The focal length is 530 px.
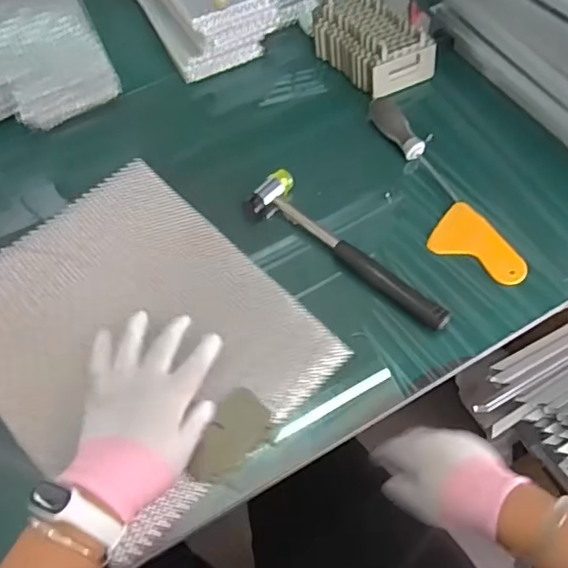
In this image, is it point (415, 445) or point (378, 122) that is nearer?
point (415, 445)

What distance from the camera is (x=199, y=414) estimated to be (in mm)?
451

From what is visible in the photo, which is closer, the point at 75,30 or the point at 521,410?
the point at 75,30

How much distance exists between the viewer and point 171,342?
1.524 feet

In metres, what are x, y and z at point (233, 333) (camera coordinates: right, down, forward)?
(-0.050, 0.050, 0.525)

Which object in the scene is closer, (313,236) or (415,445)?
(415,445)

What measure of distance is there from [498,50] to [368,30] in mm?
150

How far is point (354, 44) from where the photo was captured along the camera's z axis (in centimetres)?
65.1

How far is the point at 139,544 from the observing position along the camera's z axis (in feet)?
1.368

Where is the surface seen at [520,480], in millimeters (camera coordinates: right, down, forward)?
(207, 172, 455)

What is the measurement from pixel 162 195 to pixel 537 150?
451 mm

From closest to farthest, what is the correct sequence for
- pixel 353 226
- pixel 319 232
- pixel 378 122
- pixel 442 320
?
pixel 442 320 < pixel 319 232 < pixel 378 122 < pixel 353 226

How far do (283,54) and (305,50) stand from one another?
0.112 feet

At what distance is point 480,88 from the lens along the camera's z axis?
2.279 feet

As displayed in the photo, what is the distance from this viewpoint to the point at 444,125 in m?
0.758

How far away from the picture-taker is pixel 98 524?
35.3 centimetres

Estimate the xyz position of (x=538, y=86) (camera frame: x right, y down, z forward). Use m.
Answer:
(0.284, -0.219, 0.613)

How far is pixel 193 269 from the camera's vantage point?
566 mm

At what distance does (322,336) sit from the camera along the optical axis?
0.515 metres

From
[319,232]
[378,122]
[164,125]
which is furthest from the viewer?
[164,125]

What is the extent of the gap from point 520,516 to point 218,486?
253mm

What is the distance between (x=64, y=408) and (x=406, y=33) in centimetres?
56.0

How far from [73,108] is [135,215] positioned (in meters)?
0.153
